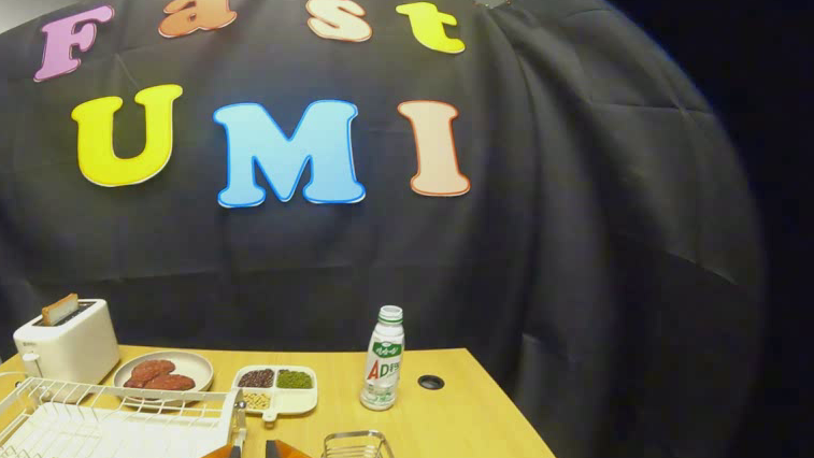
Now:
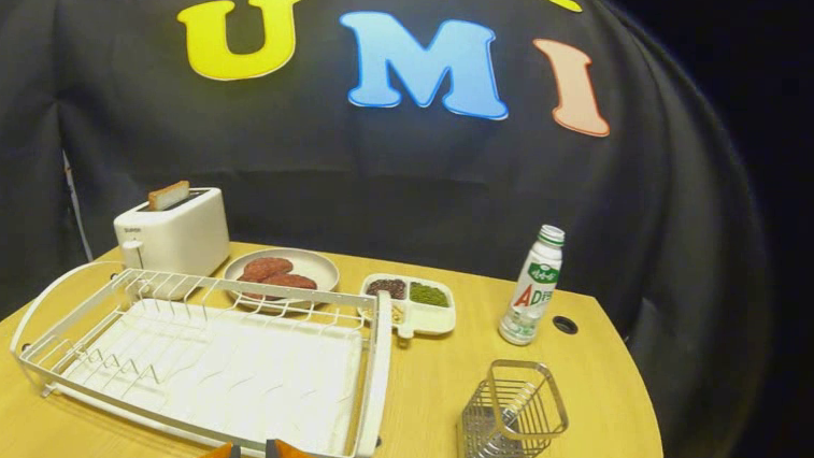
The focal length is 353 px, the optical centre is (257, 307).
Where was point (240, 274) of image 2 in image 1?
[127, 378]
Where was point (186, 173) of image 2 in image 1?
[78, 281]
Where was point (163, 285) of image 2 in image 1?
[60, 391]
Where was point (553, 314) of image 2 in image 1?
[418, 375]
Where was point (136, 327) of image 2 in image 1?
[41, 426]
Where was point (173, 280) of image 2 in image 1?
[68, 387]
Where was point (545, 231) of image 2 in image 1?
[383, 313]
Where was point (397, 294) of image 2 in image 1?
[265, 383]
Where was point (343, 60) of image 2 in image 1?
[216, 159]
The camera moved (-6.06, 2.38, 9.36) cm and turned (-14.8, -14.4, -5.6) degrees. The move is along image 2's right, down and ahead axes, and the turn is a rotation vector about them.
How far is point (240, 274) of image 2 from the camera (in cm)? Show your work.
Same point in image 1: (127, 378)
Lens distortion: too large to triangulate
Estimated depth: about 63.8 cm
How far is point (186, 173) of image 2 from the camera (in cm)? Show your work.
Same point in image 1: (78, 281)
Lens distortion: too large to triangulate
Estimated depth: about 80.8 cm
